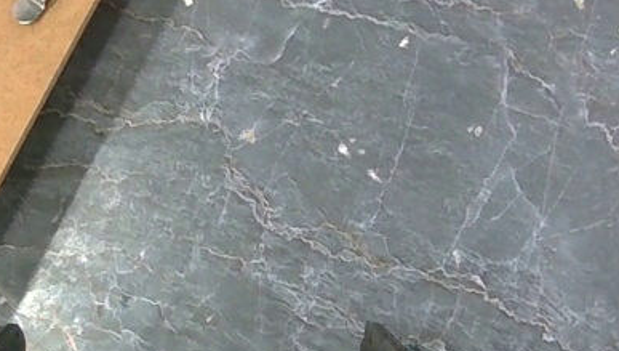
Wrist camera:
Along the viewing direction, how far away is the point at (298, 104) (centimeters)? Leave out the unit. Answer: 19.5
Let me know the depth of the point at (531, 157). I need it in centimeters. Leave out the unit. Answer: 19.3
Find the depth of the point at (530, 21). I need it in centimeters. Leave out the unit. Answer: 19.9
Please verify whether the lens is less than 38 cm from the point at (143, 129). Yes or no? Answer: yes
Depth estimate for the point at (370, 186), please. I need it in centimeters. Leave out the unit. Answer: 19.1
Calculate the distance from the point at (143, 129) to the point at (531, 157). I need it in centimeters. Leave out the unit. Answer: 10.4
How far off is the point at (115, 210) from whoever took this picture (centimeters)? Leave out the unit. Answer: 19.0
